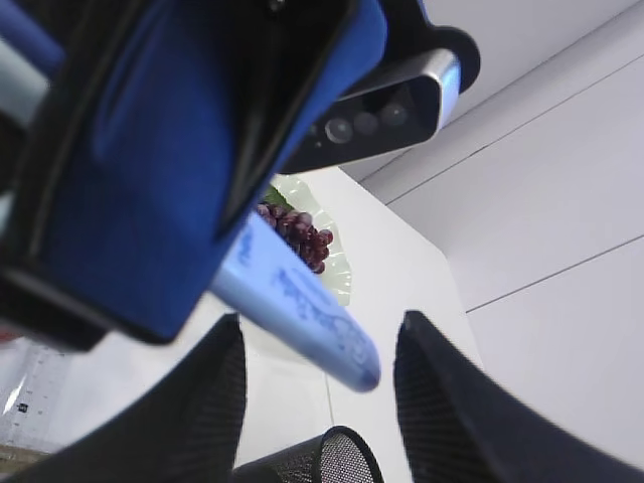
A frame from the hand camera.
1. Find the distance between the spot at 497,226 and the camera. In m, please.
In camera coordinates, the spot at 497,226 has a depth of 1.218 m.
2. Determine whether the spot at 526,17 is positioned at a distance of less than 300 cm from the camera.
Yes.
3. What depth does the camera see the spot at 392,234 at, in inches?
The spot at 392,234 is at a depth of 40.9 in.
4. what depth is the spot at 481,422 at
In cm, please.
The z-distance from the camera to the spot at 481,422 is 7.3 cm.
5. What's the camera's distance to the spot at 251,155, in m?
Measured from the camera, the spot at 251,155 is 0.089 m away.
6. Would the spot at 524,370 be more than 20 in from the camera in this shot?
Yes.
